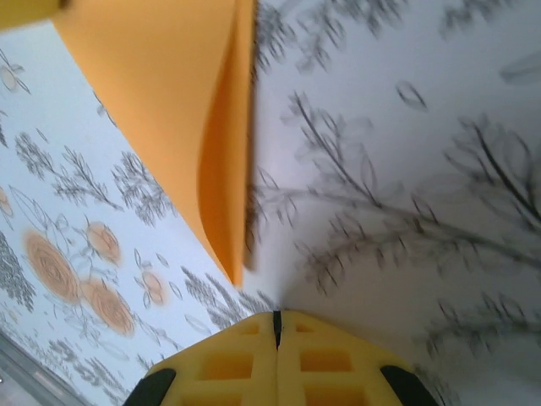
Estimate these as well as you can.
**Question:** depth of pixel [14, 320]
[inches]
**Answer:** about 8.8 inches

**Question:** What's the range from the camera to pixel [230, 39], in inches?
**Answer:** about 2.7 inches

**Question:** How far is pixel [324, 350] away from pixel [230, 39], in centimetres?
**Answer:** about 6.9 centimetres

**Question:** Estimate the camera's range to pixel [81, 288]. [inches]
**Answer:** about 6.0 inches

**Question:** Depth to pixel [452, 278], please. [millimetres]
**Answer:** about 67 millimetres

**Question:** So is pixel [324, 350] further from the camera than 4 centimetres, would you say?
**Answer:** yes

